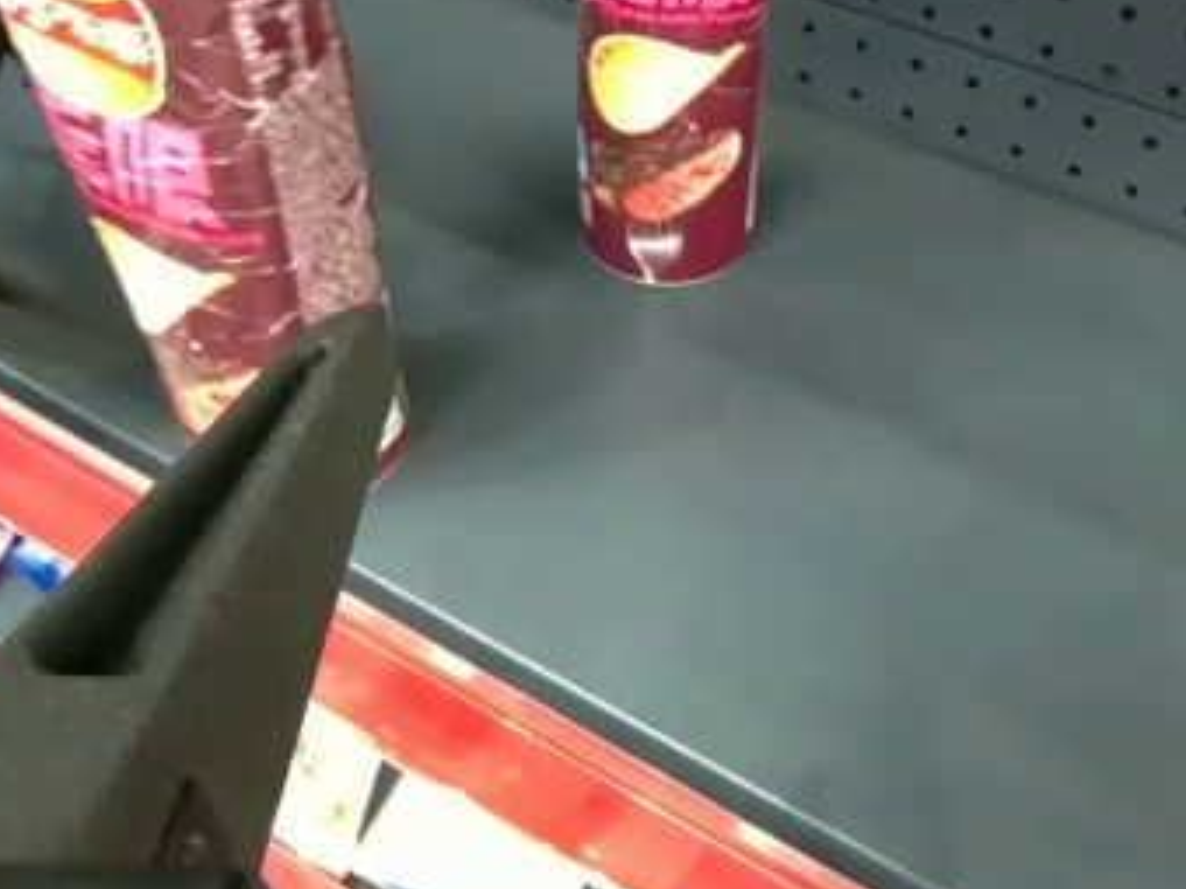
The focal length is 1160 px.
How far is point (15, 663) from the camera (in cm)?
7.6
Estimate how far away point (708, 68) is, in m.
0.360
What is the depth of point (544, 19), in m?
0.553
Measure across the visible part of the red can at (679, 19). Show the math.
Physical size ≈ 5.6 cm
Endpoints: (582, 19), (764, 19)
Apparent size = 764 - 582 = 182 px
